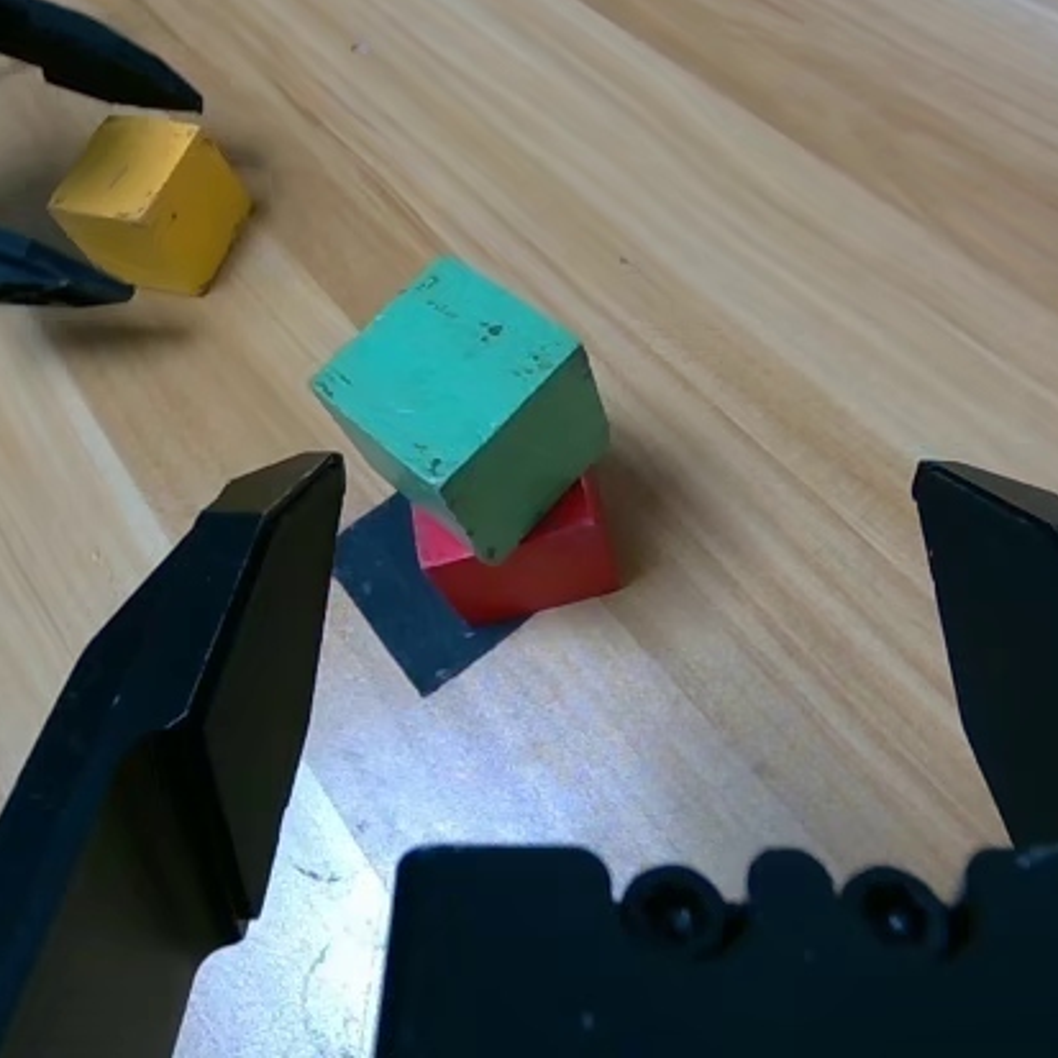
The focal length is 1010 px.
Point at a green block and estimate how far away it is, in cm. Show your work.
Location: (464, 393)
Edges: (379, 314), (567, 488)
Apparent size = √((567 − 379)² + (488 − 314)²) = 256 px
True size ≈ 5.5 cm
Depth = focal length × true size ÷ apparent size = 1010 × 5.5 ÷ 256 = 21.7 cm
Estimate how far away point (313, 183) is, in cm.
35.2
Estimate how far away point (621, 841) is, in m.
0.222
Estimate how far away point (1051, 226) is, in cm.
26.8
